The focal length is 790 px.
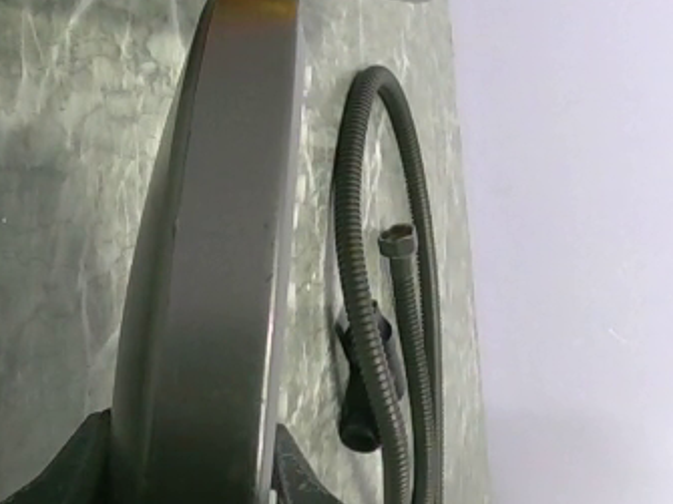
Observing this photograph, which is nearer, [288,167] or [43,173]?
[288,167]

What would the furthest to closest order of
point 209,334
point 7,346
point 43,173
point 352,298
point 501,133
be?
1. point 501,133
2. point 352,298
3. point 43,173
4. point 7,346
5. point 209,334

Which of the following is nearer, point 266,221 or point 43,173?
point 266,221

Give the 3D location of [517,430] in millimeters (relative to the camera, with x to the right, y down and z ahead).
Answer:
(205, 206, 917)

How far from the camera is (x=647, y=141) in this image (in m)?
0.860

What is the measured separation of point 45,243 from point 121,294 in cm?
3.6

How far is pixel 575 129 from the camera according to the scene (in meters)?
0.880

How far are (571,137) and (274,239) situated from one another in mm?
832

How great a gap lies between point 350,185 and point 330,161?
0.017 metres

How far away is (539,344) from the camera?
0.902 meters

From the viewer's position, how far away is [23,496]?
94 millimetres

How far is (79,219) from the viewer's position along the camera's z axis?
206mm

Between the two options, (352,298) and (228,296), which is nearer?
(228,296)

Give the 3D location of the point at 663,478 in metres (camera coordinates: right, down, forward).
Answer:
(0.351, 0.246, 0.875)

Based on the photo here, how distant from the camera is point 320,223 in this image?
1.312 feet

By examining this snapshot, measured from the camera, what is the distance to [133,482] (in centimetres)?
8.7

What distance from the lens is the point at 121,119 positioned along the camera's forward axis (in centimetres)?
23.3

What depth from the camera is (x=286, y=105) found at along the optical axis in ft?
0.346

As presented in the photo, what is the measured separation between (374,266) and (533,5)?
1.681ft

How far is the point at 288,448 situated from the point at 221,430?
4.0 cm

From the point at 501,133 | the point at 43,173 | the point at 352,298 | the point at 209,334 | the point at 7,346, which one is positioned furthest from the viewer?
the point at 501,133

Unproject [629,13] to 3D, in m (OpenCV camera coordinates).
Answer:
(0.289, -0.236, 0.863)

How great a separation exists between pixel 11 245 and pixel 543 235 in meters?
0.775
